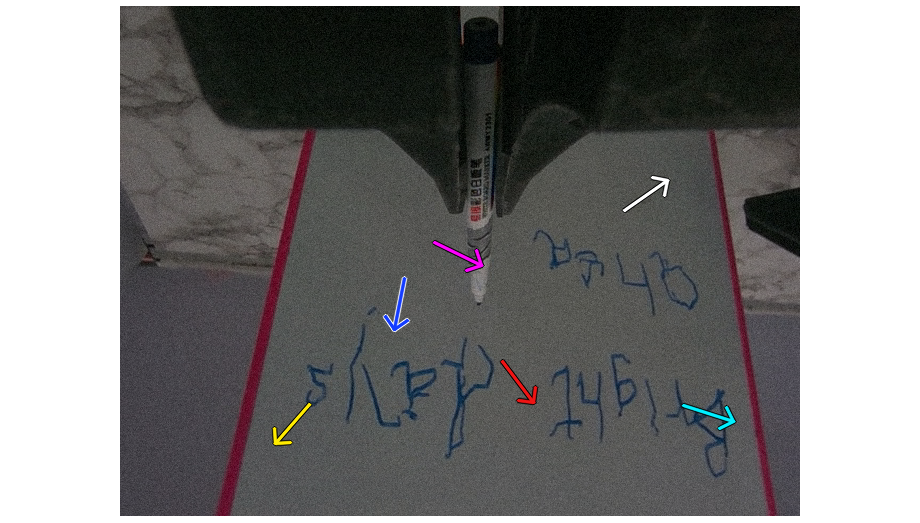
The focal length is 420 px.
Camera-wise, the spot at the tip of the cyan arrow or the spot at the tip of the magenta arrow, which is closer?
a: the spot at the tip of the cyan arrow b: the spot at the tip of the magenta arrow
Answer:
b: the spot at the tip of the magenta arrow
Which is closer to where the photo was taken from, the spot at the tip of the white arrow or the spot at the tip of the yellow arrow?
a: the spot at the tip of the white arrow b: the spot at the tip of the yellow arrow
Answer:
b: the spot at the tip of the yellow arrow
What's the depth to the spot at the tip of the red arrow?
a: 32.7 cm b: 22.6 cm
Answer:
b: 22.6 cm
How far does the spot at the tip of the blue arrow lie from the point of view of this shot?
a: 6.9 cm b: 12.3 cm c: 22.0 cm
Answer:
c: 22.0 cm
